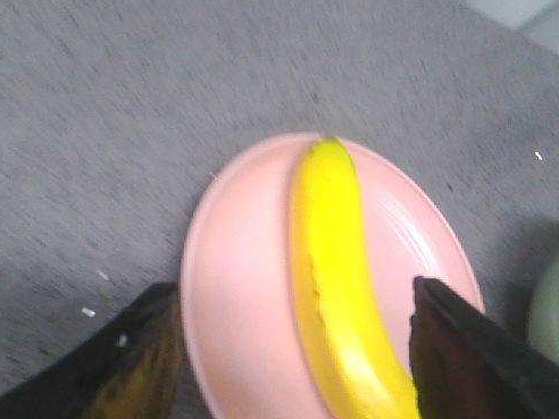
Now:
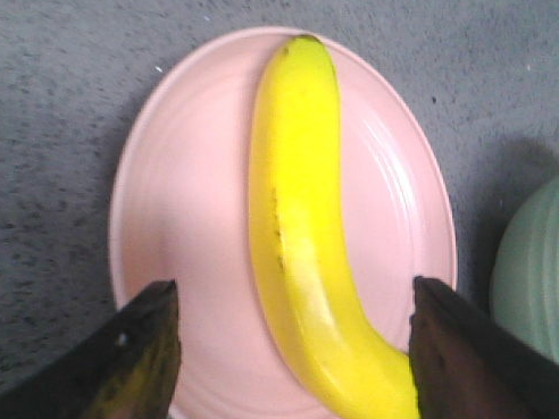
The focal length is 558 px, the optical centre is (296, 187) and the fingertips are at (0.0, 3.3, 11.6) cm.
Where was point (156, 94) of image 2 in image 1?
[212, 189]
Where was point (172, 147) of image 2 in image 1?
[227, 233]
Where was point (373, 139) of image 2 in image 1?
[395, 219]
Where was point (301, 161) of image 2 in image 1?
[331, 233]
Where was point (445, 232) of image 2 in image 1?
[472, 298]
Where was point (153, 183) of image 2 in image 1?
[214, 261]
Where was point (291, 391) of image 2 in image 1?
out of view
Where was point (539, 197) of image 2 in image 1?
[556, 262]
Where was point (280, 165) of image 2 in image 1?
[314, 238]
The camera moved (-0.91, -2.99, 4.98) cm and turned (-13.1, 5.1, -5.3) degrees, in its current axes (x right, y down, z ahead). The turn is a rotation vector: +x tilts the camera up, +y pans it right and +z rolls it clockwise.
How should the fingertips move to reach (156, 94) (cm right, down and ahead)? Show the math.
Match in image 1: (212, 189)
Lens distortion: small
With the camera's turn undone = (212, 189) rotated by (13.1, -5.1, 5.3) degrees = (163, 48)
Parallax in y = 48 - 94 = -46 px
Pixels from centre = 48 - 187 = -139 px
Depth = (focal length · move down - pixels from centre · move ahead) / parallax = (558 · (-2.99) - (-139) · 4.98) / (-46) = (-1668.42 - (-692.22)) / (-46) = -976.2 / (-46) = 21.2 cm
Right of the camera = (x - centre x) · depth / focal length = (156 - 296) · 21.2 / 558 = -5.3 cm
Down from the camera = (y - centre y) · depth / focal length = (94 - 187) · 21.2 / 558 = -3.5 cm
From the fingertips = (right, down, depth) - fingertips = (-5.3, -3.5, 21.2) - (0.0, 3.3, 11.6) = (-5.3, -6.8, 9.6) cm
Is that point where the fingertips would close? no
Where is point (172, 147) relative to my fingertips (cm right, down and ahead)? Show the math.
Match in image 1: (227, 233)
Lens distortion: small
With the camera's turn undone = (227, 233) rotated by (13.1, -5.1, 5.3) degrees = (177, 95)
Parallax in y = 95 - 147 = -52 px
Pixels from centre = 95 - 187 = -92 px
Depth = (focal length · move down - pixels from centre · move ahead) / parallax = (558 · (-2.99) - (-92) · 4.98) / (-52) = (-1668.42 - (-458.16)) / (-52) = -1210.26 / (-52) = 23.3 cm
Right of the camera = (x - centre x) · depth / focal length = (172 - 296) · 23.3 / 558 = -5.2 cm
Down from the camera = (y - centre y) · depth / focal length = (147 - 187) · 23.3 / 558 = -1.7 cm
From the fingertips = (right, down, depth) - fingertips = (-5.2, -1.7, 23.3) - (0.0, 3.3, 11.6) = (-5.2, -5.0, 11.7) cm
Is that point where the fingertips would close? no
